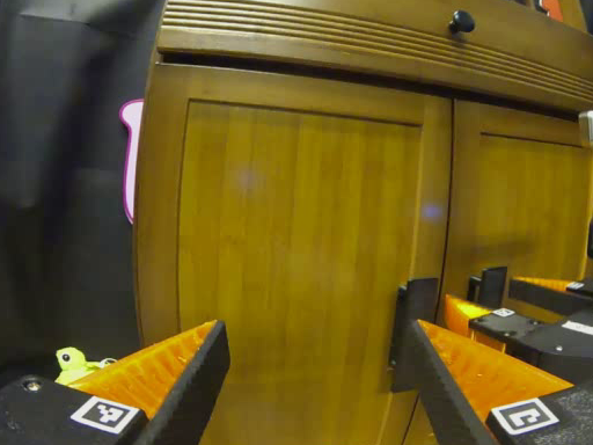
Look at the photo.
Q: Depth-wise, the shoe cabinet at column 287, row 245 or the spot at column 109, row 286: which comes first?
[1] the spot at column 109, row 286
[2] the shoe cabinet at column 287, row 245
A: [2] the shoe cabinet at column 287, row 245
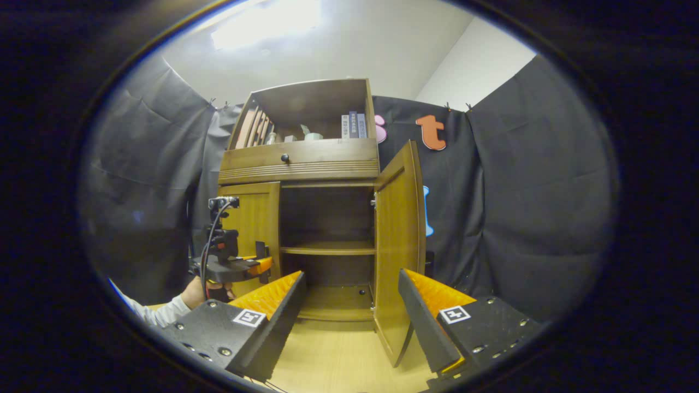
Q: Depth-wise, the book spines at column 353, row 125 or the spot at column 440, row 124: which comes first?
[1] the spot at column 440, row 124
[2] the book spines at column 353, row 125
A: [2] the book spines at column 353, row 125
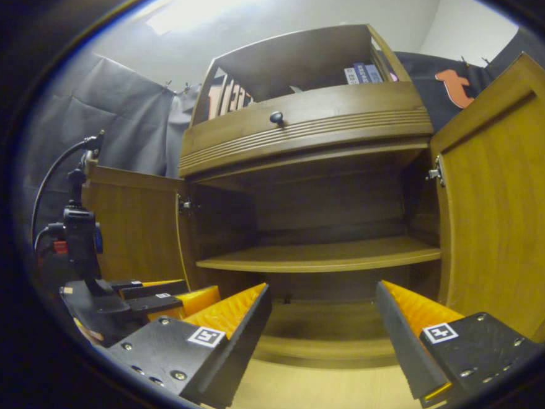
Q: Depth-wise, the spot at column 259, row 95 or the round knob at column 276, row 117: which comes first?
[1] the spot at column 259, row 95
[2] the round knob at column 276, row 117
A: [2] the round knob at column 276, row 117
